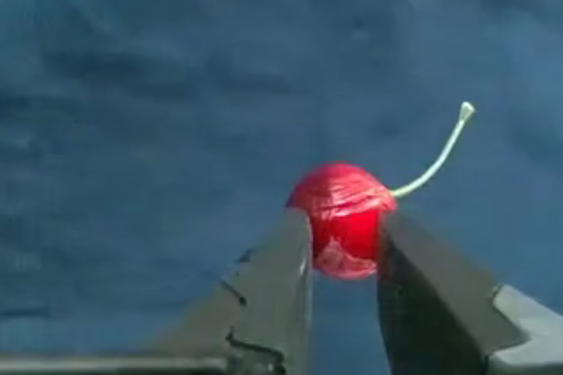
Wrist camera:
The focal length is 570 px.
Cam view up-or-down from the gripper's centerline for the navy cloth at pixel x=314, y=83 = Up
hand lateral shift for the red cherry at pixel x=342, y=219 = Left by 0.2 centimetres
side shift to align with the navy cloth at pixel x=314, y=83 = Left by 0.6 centimetres
wrist-cam vertical offset from the tool axis to the red cherry at pixel x=342, y=219 = Up by 0.6 centimetres
